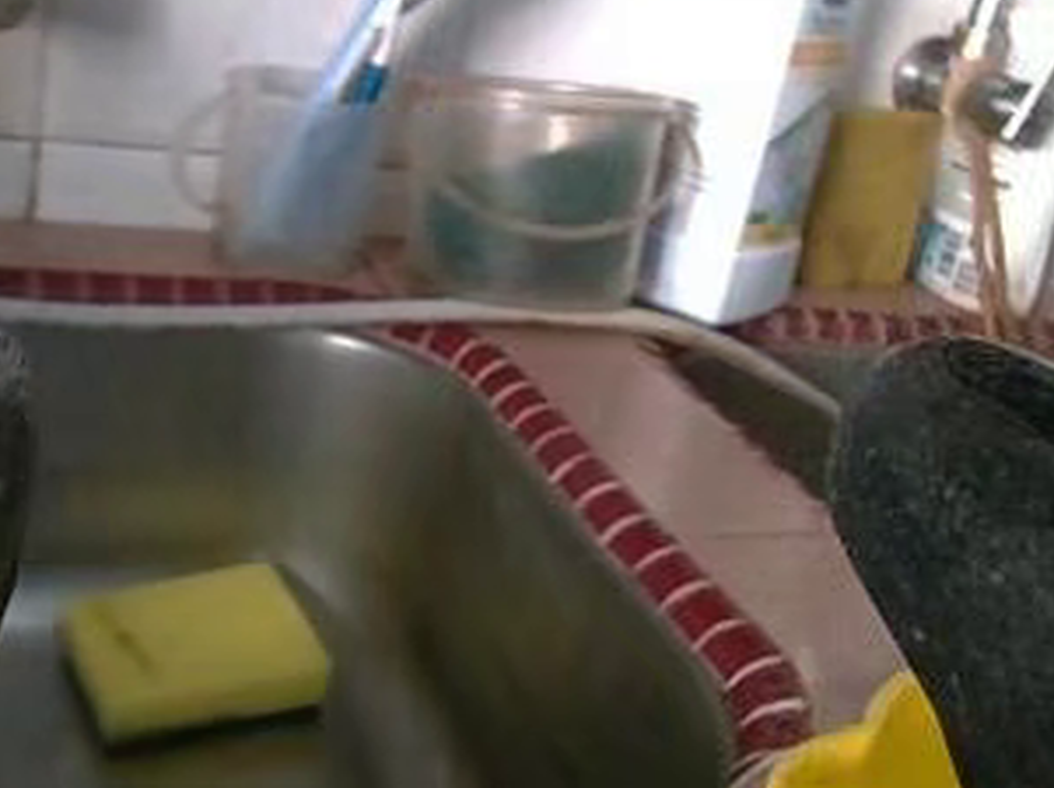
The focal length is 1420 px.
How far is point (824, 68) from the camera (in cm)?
60.6
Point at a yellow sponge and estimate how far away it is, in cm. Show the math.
Position in the image: (218, 646)
Opposite edges: (79, 677), (308, 630)
Size in the image = √((308 − 79)² + (677 − 630)²) = 234 px
Physical size ≈ 9.5 cm
Distance = focal length × physical size ÷ size in the image = 1420 × 9.5 ÷ 234 = 57.6 cm
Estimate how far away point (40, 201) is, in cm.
62.6
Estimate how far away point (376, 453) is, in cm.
58.4
